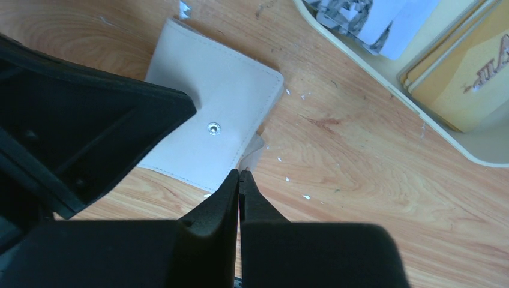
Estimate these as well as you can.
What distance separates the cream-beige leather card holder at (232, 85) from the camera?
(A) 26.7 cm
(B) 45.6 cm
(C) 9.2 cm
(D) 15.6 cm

D

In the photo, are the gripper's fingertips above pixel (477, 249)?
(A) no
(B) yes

B

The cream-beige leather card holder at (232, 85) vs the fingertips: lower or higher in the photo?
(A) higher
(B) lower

A

